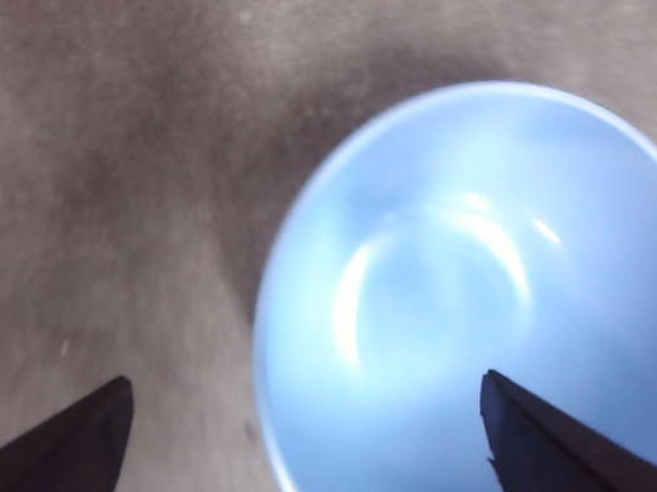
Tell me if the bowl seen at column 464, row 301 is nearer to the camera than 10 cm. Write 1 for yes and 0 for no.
0
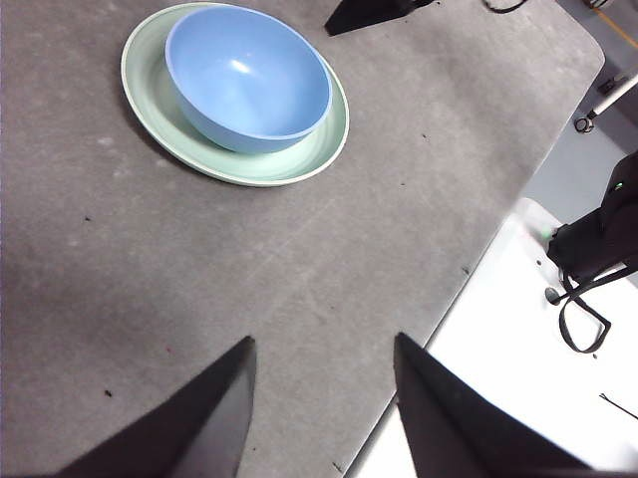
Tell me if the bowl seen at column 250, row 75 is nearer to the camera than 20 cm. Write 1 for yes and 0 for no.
0
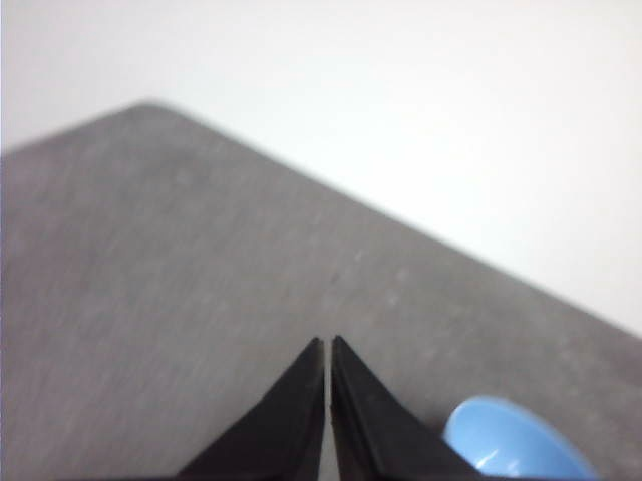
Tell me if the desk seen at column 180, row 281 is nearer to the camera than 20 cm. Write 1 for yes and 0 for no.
0
